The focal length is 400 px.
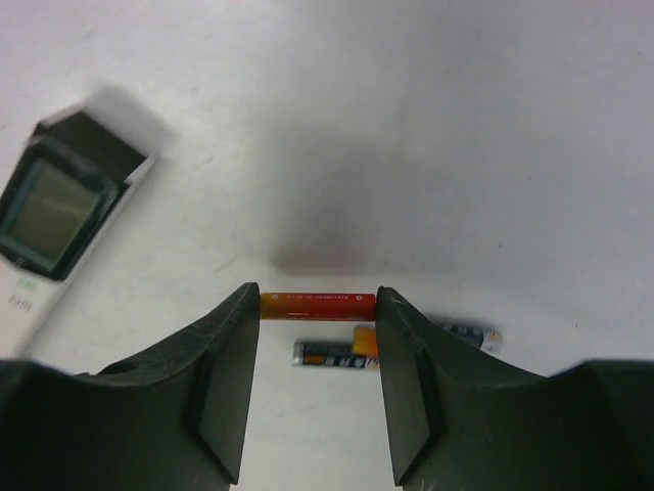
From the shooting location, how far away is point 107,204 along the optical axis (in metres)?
0.12

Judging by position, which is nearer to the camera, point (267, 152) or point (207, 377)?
point (207, 377)

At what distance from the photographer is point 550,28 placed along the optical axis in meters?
0.11

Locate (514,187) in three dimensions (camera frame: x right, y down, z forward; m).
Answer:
(0.067, -0.020, 0.141)

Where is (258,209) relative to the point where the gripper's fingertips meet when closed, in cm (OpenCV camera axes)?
(-2.2, -3.2, -0.1)

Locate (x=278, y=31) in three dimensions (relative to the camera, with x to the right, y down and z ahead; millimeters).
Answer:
(-13, -62, 116)

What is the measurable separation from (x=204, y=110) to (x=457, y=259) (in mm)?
107

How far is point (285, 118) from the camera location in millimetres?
130

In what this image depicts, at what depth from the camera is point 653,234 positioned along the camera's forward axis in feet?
0.49

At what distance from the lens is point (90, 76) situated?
0.406ft

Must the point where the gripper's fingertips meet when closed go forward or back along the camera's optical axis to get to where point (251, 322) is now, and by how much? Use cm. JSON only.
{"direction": "back", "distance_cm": 2.3}

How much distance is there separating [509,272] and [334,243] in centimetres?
7.2

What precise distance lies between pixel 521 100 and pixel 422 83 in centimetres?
3.2

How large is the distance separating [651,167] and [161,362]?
16.2 cm

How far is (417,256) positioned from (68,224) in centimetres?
12.2

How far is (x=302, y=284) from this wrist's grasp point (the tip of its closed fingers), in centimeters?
1.9

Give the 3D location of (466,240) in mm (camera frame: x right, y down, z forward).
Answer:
(54, -1, 154)

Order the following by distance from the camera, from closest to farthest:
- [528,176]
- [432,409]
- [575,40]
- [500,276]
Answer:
[432,409]
[575,40]
[528,176]
[500,276]

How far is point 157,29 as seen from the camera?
0.12 m

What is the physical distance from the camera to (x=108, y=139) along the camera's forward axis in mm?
128

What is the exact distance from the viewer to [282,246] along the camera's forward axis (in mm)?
157

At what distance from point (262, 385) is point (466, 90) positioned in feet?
0.53

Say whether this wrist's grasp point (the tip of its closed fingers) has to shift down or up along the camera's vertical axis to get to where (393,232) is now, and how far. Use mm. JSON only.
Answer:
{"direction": "up", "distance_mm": 23}

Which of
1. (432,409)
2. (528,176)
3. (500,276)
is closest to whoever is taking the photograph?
(432,409)

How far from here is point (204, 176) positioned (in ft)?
0.47

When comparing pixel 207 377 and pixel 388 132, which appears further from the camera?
pixel 388 132

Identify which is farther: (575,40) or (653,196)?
(653,196)
